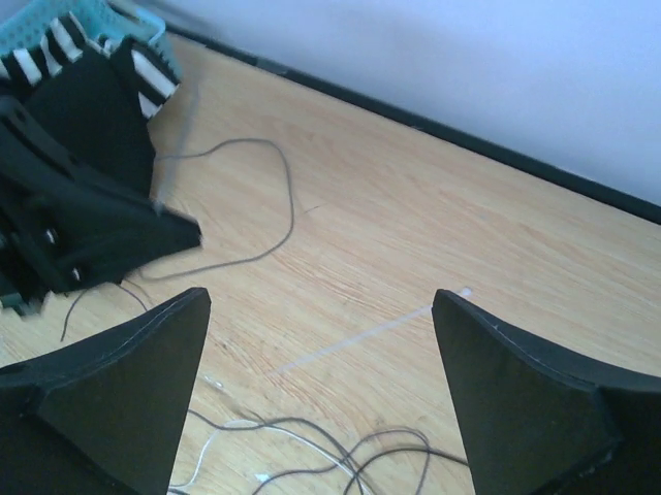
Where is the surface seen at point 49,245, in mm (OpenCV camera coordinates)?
(-156, -2, 220)

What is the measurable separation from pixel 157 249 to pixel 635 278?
49.1 centimetres

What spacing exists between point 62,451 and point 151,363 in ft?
0.108

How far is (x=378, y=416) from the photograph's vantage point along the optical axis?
423mm

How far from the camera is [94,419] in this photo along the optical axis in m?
0.076

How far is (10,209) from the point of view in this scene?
197 millimetres

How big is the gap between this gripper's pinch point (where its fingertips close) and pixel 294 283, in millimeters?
337

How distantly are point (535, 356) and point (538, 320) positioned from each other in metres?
0.406

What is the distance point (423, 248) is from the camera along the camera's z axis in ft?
1.590

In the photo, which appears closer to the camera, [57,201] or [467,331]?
[467,331]

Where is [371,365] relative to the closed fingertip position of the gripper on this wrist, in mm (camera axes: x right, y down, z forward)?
(47, 108, 293)

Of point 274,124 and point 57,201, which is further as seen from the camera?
point 274,124

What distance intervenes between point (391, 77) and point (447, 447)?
1.488 ft

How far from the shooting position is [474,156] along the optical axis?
522mm

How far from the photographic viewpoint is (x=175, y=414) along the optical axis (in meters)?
0.116

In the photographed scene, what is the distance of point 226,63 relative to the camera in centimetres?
61.6

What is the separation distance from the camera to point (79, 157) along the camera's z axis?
1.562ft

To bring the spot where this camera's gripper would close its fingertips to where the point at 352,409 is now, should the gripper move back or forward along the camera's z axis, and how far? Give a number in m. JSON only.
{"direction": "forward", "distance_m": 0.279}

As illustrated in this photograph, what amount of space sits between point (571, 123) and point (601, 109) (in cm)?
3.6

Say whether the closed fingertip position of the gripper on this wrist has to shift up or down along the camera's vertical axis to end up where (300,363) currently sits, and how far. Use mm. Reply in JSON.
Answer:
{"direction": "down", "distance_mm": 108}

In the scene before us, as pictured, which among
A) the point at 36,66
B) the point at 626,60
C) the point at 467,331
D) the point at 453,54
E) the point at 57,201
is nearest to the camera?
the point at 467,331

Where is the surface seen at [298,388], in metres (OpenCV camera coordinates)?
(-0.037, 0.150, 0.440)

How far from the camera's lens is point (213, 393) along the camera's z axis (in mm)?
445

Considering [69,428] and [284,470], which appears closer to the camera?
[69,428]

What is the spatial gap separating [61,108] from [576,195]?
624 millimetres

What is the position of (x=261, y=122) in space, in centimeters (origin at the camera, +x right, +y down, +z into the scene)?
(-10.0, -18.0, 57.1)

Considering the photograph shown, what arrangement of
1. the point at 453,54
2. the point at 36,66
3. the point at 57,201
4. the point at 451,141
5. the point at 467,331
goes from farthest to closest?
the point at 36,66 → the point at 451,141 → the point at 453,54 → the point at 57,201 → the point at 467,331
